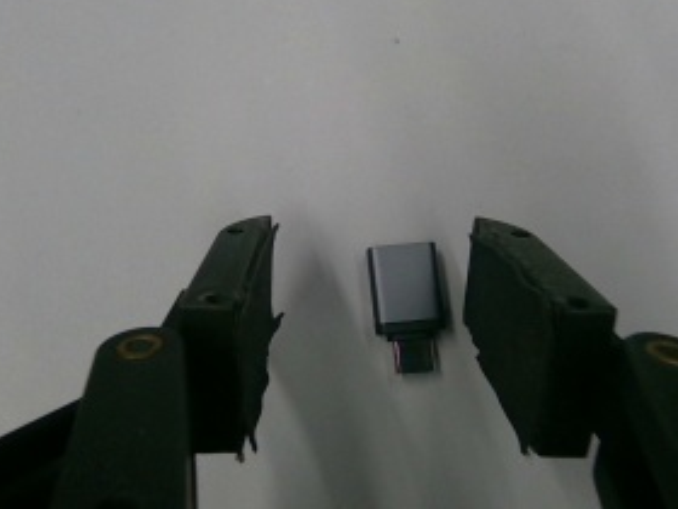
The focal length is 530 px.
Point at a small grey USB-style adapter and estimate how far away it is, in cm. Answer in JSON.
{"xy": [408, 292], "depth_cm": 10.8}
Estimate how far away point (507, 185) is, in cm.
11.9
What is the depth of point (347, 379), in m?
0.11
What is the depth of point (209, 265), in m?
0.08
